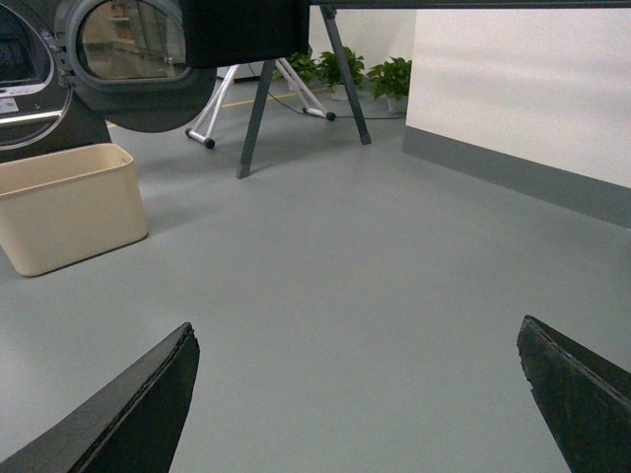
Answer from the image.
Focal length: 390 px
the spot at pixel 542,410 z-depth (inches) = 3.5
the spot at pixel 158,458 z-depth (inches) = 3.2
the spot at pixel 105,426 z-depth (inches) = 2.6
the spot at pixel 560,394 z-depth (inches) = 3.3
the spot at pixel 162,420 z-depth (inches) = 3.2
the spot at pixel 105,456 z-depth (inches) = 2.5
